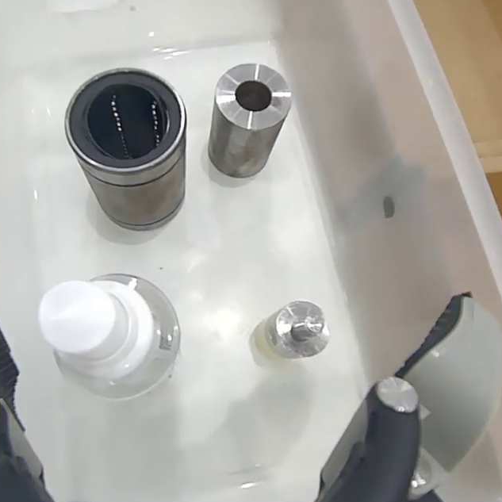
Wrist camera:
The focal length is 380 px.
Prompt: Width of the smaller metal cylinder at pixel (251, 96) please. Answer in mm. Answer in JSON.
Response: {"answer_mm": 36}

